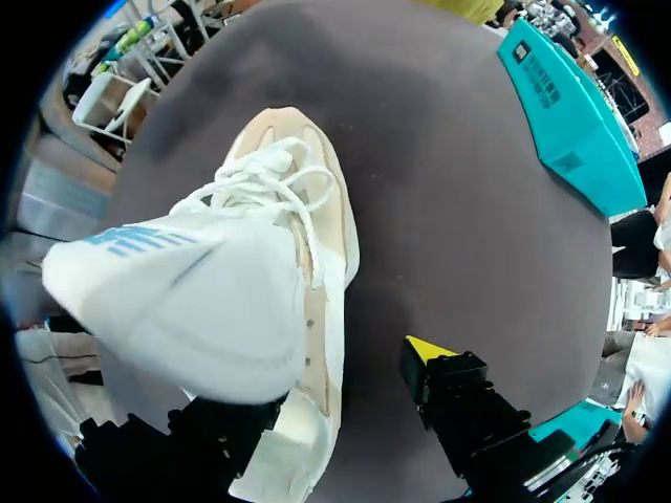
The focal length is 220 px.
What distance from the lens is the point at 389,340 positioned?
18.0 centimetres

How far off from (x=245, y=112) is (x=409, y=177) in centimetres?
20.1

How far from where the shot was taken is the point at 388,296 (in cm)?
18.4

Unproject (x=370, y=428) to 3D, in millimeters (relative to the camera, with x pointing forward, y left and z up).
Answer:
(169, -20, -167)

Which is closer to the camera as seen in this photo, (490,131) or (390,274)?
(390,274)

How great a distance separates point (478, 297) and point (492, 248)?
0.052 metres

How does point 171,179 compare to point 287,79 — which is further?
point 287,79

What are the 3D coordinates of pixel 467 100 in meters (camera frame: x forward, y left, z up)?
(0.217, -0.162, 0.219)

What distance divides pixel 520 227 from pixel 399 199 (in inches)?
6.05

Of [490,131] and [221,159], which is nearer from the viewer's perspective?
[221,159]

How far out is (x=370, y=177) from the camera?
19.4cm

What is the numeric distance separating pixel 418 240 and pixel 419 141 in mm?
108

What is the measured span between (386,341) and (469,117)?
0.925 feet

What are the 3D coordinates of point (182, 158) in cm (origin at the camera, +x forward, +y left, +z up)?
(18.6, 19.7, 11.7)

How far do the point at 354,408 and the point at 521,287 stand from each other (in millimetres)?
217

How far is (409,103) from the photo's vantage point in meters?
0.208

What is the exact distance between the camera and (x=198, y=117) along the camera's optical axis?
19.3cm

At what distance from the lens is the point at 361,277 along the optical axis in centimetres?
18.4

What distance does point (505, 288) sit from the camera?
0.191m

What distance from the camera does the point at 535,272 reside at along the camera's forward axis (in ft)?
0.641

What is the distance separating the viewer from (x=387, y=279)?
0.185m
